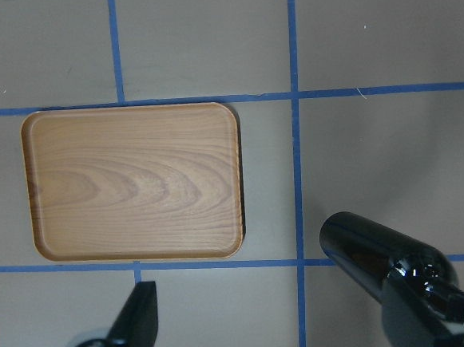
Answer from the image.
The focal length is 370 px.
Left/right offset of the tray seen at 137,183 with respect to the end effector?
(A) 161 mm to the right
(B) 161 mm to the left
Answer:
B
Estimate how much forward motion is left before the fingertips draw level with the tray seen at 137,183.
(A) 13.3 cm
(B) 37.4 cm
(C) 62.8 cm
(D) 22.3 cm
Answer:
B
